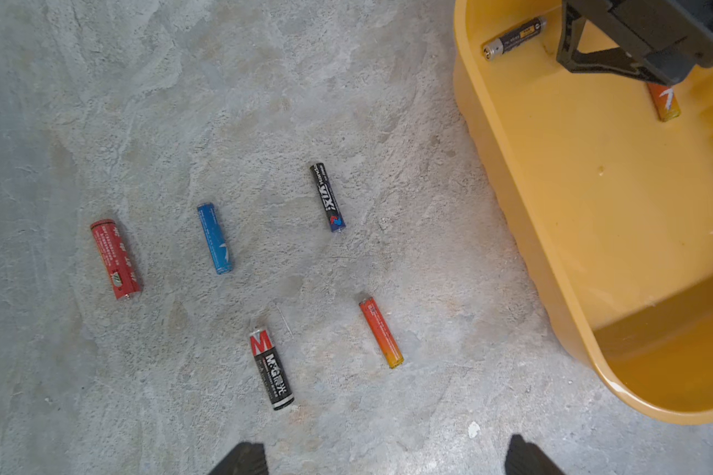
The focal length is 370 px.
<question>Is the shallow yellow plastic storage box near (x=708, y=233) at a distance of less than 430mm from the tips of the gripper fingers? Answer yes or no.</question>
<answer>Yes.</answer>
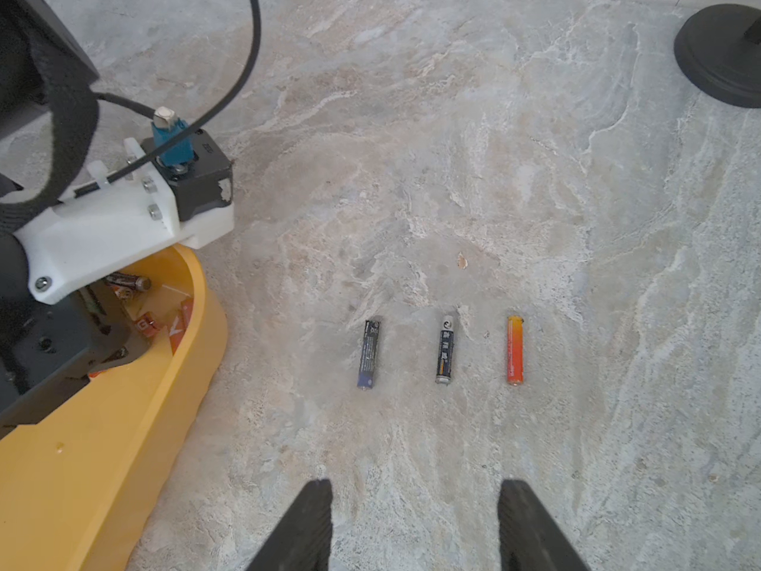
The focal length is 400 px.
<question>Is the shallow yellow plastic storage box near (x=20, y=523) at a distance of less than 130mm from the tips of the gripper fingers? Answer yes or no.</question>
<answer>No.</answer>
